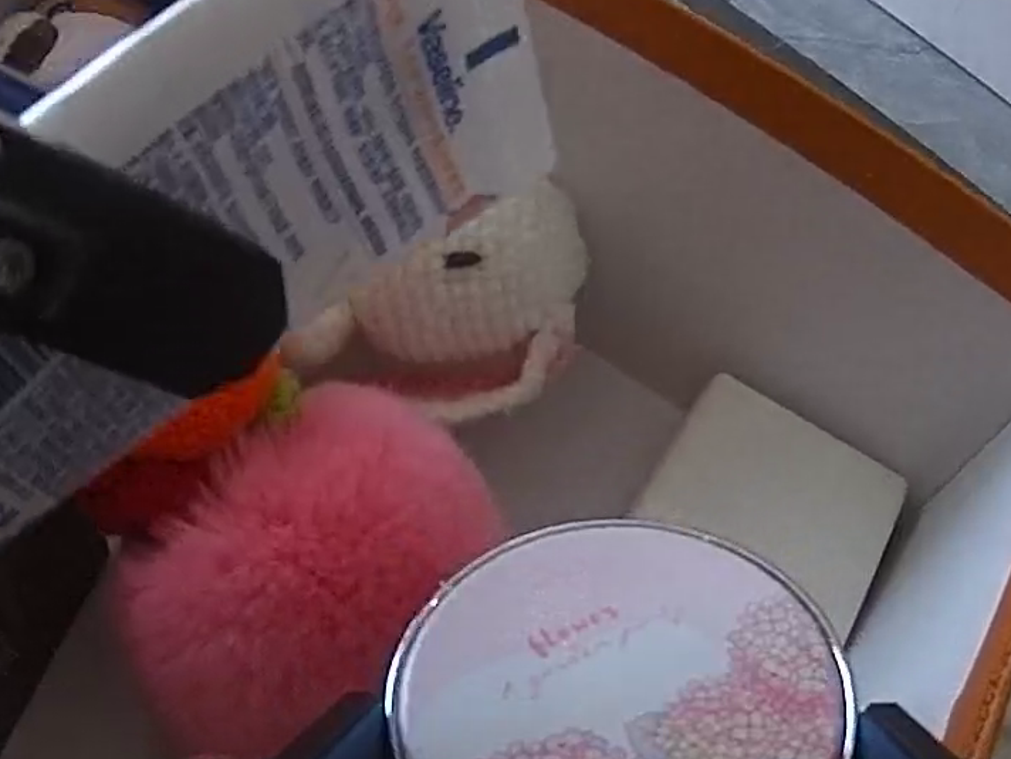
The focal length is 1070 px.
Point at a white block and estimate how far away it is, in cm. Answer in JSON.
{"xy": [770, 488], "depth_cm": 25.7}
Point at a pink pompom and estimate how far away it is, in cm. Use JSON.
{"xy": [303, 552], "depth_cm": 17.1}
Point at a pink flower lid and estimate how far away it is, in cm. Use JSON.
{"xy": [616, 701], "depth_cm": 13.9}
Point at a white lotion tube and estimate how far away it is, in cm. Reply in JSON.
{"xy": [303, 152], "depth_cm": 11.3}
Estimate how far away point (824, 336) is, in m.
0.245
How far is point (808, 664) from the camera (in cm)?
14.3
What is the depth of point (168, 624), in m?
0.169
